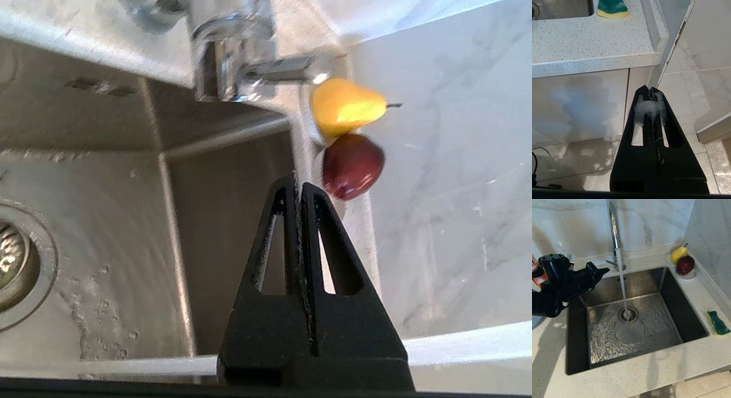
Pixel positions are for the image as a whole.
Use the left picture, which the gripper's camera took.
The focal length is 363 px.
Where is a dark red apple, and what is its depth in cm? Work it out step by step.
Location: (352, 165)
Edge pixels: (326, 148), (373, 185)
Size in the image = √((373 − 326)² + (185 − 148)²) = 60 px
Actual size ≈ 8.0 cm
Distance from the camera = focal length × actual size / size in the image = 363 × 8.0 / 60 = 48.4 cm
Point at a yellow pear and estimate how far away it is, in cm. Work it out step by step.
Location: (345, 105)
Edge pixels: (313, 118), (372, 90)
Size in the image = √((372 − 313)² + (118 − 90)²) = 65 px
Actual size ≈ 8.7 cm
Distance from the camera = focal length × actual size / size in the image = 363 × 8.7 / 65 = 48.6 cm
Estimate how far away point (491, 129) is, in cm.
48.1
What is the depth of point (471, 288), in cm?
50.3
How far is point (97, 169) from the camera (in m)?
0.452
